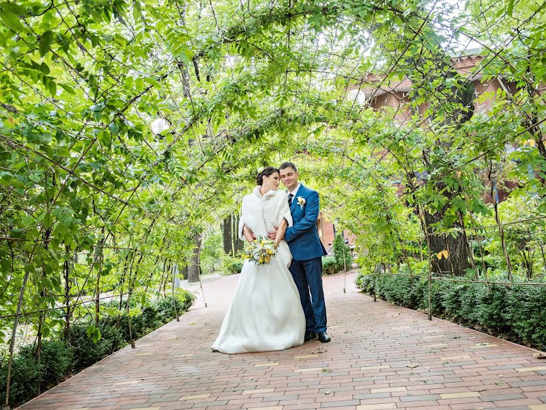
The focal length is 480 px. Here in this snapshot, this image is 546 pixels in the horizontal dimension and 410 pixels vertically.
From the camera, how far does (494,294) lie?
195 inches

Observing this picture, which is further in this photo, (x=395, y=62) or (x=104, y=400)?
(x=395, y=62)

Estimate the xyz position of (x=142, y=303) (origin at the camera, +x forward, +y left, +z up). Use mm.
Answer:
(6018, 1629, -1236)

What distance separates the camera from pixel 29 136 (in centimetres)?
296

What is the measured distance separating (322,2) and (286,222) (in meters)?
2.47

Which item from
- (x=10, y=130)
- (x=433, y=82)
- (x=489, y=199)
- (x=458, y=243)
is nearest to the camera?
(x=10, y=130)

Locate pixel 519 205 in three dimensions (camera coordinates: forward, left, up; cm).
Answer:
(775, -402, -1)

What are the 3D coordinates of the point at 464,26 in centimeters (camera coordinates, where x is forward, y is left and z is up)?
(485, -195, 181)

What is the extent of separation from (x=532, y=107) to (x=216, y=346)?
404cm

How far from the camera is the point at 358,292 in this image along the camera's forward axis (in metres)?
12.1

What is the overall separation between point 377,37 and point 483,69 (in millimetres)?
1081

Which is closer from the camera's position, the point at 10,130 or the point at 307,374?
the point at 10,130

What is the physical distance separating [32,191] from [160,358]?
2.66 metres

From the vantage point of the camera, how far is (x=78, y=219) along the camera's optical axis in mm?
3435

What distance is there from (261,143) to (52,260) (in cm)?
472

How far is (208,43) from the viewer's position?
466 centimetres

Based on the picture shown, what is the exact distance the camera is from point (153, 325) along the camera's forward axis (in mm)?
8116

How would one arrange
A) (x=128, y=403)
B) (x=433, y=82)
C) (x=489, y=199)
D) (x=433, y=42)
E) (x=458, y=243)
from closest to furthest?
(x=128, y=403), (x=433, y=42), (x=433, y=82), (x=458, y=243), (x=489, y=199)

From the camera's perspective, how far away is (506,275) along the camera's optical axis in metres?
6.68

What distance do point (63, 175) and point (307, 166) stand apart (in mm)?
8011

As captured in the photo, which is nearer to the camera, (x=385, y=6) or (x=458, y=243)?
(x=385, y=6)

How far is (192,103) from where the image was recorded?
5103mm

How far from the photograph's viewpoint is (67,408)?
369 cm
